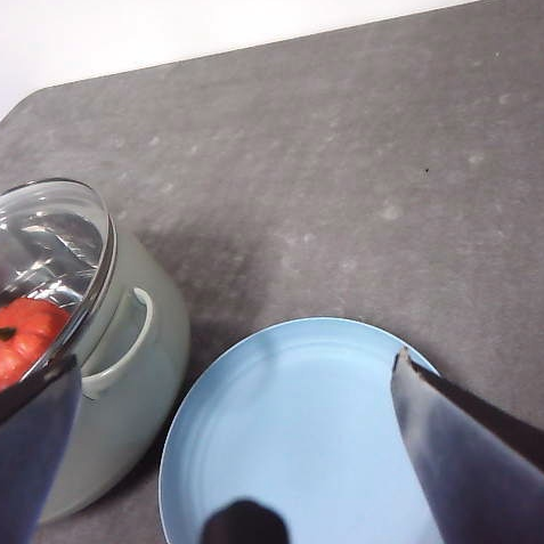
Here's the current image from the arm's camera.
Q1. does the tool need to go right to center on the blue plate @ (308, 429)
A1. yes

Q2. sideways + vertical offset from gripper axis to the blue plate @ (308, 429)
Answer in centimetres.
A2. 5.0 right, 16.0 down

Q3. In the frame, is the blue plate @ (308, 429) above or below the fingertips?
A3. below

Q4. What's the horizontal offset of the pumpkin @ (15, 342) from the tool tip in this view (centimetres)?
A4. 16.0 left

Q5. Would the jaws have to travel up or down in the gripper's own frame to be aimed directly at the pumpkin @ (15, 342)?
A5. down

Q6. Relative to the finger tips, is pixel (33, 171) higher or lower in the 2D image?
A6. higher

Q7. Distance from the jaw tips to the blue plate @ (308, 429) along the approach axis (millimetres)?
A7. 176

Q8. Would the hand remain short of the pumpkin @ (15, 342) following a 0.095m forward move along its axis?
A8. yes

